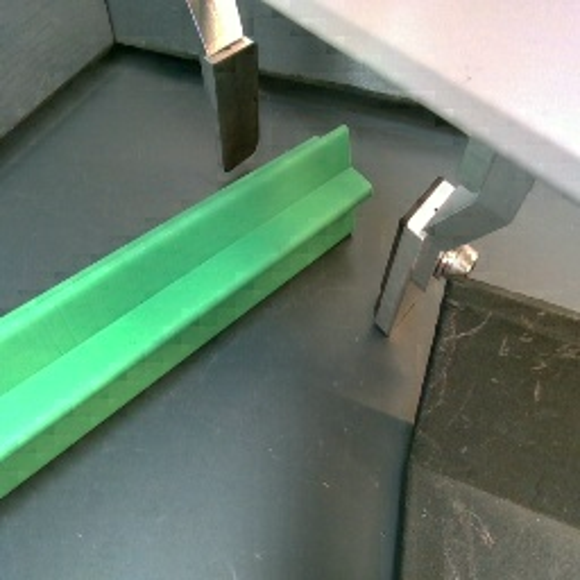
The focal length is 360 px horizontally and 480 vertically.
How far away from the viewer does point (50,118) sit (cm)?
19.7
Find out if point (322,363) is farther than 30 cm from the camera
no
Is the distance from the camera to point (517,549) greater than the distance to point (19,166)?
no
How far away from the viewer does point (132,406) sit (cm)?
11.4
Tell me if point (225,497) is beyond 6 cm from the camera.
yes
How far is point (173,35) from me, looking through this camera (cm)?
22.1
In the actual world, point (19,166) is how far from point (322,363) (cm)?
16.9
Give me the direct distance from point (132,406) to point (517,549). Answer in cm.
11.3
